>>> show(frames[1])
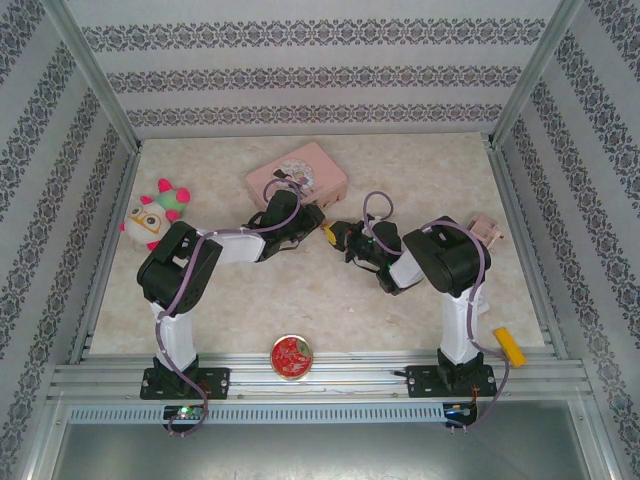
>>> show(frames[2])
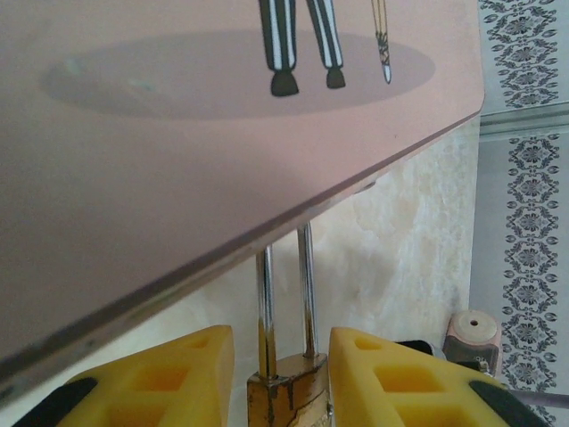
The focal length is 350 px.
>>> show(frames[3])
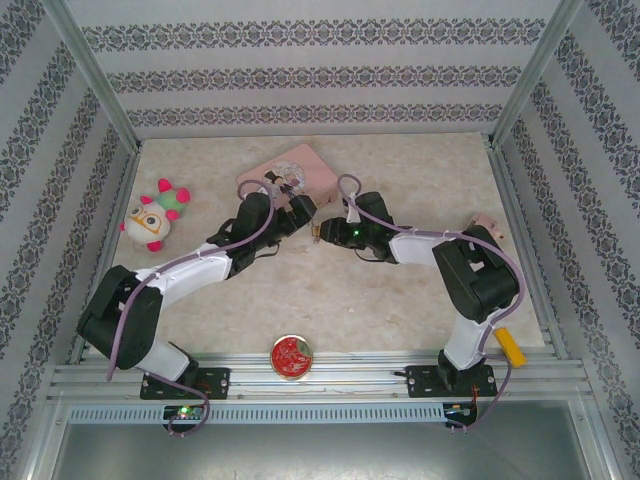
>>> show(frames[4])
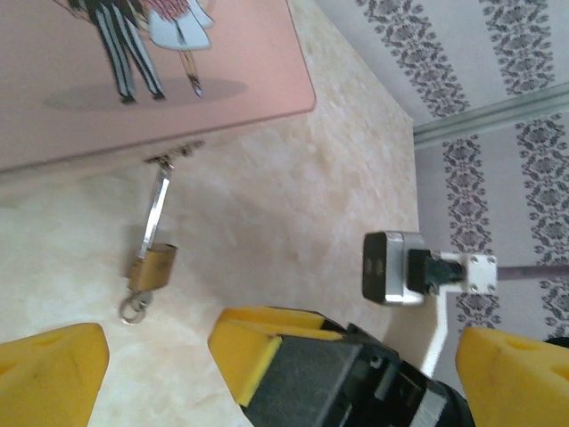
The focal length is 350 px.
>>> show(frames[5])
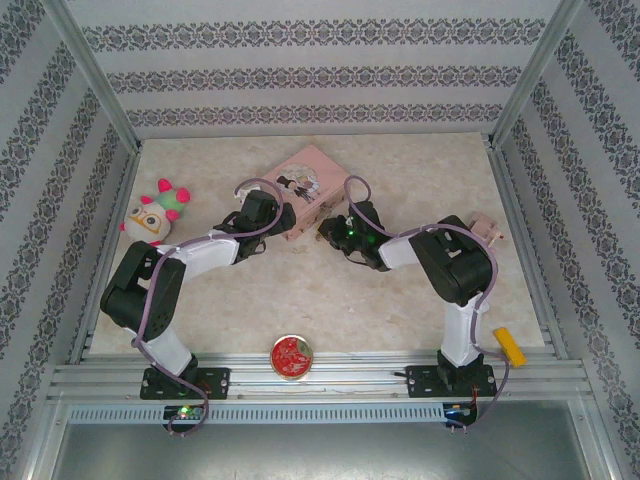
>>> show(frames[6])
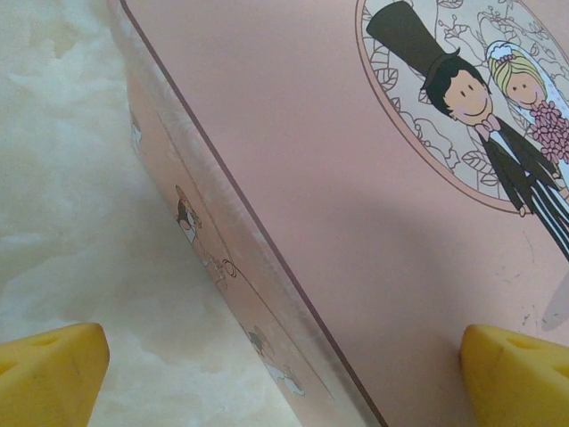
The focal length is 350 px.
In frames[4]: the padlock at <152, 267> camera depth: 205 millimetres
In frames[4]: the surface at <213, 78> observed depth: 174 millimetres
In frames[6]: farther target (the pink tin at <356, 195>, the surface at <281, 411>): the surface at <281, 411>
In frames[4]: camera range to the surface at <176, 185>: 250 millimetres
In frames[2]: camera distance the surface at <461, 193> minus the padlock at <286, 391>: 419 millimetres
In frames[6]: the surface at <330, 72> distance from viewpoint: 111 millimetres
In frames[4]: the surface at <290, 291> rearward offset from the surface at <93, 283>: 139 millimetres
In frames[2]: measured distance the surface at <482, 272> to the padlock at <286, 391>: 630 millimetres
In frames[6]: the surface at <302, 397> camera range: 127 millimetres
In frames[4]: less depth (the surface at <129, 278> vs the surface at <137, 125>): the surface at <137, 125>
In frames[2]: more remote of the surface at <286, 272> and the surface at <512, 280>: the surface at <512, 280>
